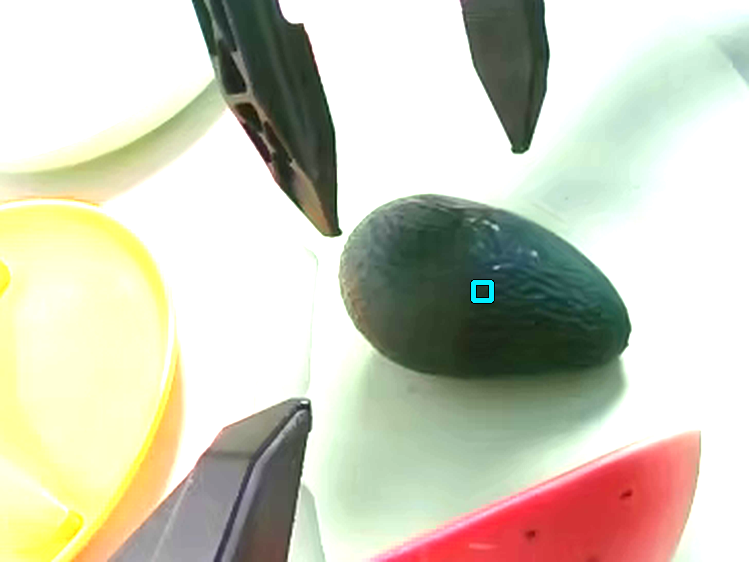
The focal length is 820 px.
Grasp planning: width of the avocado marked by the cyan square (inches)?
The breadth of the avocado marked by the cyan square is about 2.2 inches.

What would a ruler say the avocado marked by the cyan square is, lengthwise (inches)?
The object referred to as the avocado marked by the cyan square is roughly 3.7 inches long.

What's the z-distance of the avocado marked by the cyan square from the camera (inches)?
The avocado marked by the cyan square has a depth from the camera of 9.4 inches.

